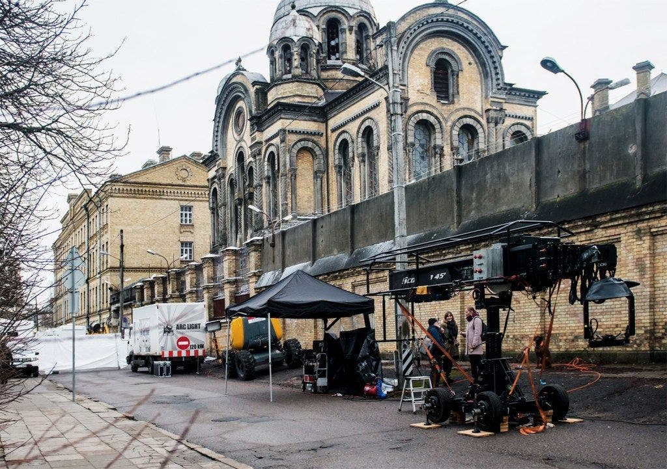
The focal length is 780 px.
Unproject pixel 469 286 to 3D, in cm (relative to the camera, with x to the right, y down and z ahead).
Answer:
(232, 88, 1321)

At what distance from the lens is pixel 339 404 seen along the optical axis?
16.3 m

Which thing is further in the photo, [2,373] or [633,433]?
[633,433]

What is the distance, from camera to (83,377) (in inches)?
1192

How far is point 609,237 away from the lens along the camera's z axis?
1617cm

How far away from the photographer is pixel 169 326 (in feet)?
97.8

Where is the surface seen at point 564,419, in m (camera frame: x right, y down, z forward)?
(3.48, 2.79, 11.73)

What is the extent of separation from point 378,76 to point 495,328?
27.4 m

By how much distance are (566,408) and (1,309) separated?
8.01 m

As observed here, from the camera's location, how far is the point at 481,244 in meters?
20.1

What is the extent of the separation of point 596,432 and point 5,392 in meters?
7.69

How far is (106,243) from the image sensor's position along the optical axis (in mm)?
69688

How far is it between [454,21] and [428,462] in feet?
107

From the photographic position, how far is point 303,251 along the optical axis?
31.5 m

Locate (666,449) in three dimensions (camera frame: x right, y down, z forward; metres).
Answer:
(4.04, 2.61, 9.44)

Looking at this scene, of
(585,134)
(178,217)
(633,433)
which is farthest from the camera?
(178,217)

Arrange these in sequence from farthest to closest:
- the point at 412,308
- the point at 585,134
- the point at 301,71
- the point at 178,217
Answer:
1. the point at 178,217
2. the point at 301,71
3. the point at 585,134
4. the point at 412,308

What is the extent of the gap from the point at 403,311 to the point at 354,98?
1129 inches

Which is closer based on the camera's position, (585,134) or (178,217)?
(585,134)

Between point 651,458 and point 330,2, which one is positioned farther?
point 330,2

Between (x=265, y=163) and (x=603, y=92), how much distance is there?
19.7 metres

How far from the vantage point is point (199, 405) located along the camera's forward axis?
675 inches

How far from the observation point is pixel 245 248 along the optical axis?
1459 inches
